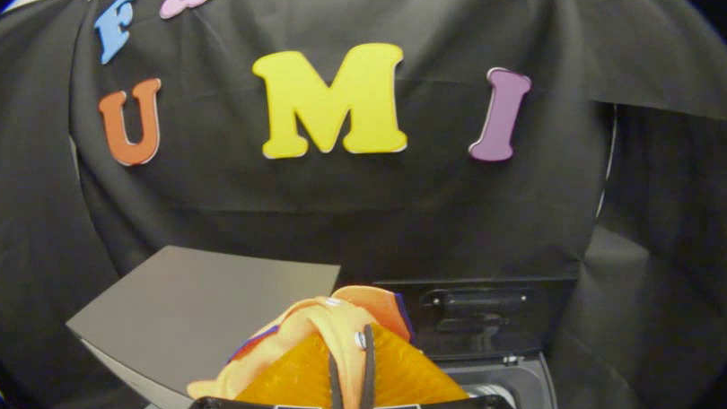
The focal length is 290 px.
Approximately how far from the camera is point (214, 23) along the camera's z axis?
55.4cm

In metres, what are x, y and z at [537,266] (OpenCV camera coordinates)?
(0.552, 0.220, 0.775)

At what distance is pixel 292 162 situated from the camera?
27.96 inches

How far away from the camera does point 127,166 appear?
74.3 cm

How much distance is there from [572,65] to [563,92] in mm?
108

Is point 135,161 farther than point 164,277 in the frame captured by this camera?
Yes

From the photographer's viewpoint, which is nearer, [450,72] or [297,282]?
[297,282]

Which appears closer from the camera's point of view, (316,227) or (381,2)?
(381,2)

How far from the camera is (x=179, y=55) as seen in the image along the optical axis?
592 mm

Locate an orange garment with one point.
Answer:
[311,326]

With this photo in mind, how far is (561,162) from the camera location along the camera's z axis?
663 millimetres

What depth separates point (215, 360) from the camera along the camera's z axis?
244mm

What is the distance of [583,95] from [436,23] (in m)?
0.459

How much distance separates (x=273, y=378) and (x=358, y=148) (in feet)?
2.110

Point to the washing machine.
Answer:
(535, 407)

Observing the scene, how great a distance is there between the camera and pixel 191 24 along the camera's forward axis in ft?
1.812

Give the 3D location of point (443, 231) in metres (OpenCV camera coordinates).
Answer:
(0.234, 0.090, 0.819)

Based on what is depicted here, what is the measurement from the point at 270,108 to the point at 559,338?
1178 millimetres

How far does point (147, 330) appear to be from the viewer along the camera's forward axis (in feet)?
0.870
